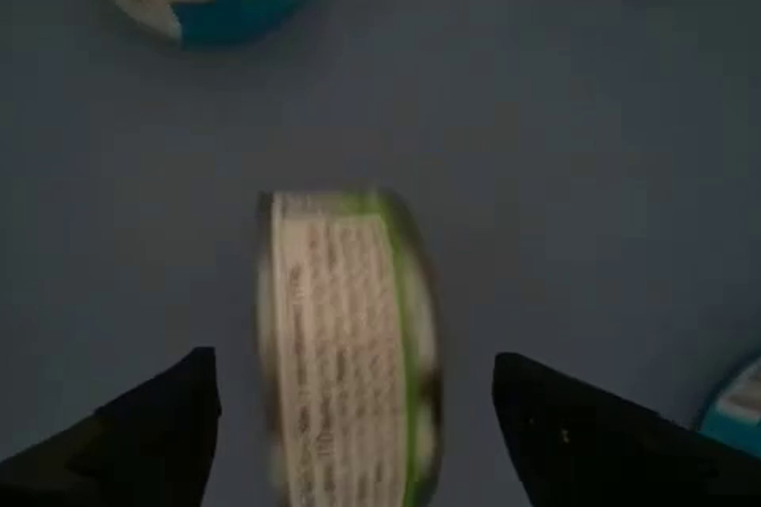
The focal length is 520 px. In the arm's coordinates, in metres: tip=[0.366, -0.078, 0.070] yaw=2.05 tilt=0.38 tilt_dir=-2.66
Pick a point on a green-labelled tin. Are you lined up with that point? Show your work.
Green-labelled tin: pixel (349, 357)
Going straight down, the gripper lands at: (367, 379)
Gap right in the picture ~ -0.005 m
Gap up in the picture ~ 0.006 m
Picture right, in the arm's axes = (cos(yaw), sin(yaw)) = (cos(2.05), sin(2.05)) = (-0.461, 0.887)
Picture up, in the arm's axes = (-sin(yaw), cos(yaw)) = (-0.887, -0.461)
Move = gap right * picture right + gap up * picture up = -0.005 * (-0.461, 0.887) + 0.006 * (-0.887, -0.461) = (-0.003, -0.007) m
Target = tip + move = (0.366, -0.078) + (-0.003, -0.007) = (0.363, -0.085) m
Distance to move = sqrt((-0.003)**2 + (-0.007)**2) = 0.008 m
Lined up (within 0.02 m)? 0.008 < 0.02, so yes
